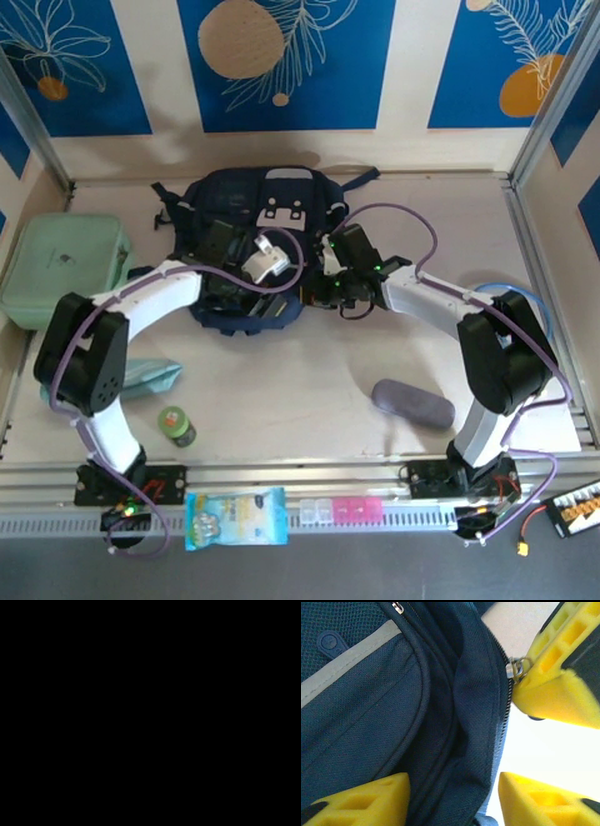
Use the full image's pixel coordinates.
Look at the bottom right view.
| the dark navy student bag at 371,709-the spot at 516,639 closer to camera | The dark navy student bag at 371,709. |
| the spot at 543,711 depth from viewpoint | 0.087 meters. |
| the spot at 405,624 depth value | 0.108 meters. |
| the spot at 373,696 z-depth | 0.101 meters. |
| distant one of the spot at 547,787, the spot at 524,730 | The spot at 524,730. |
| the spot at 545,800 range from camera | 0.073 meters. |
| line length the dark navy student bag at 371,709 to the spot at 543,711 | 0.088 meters. |
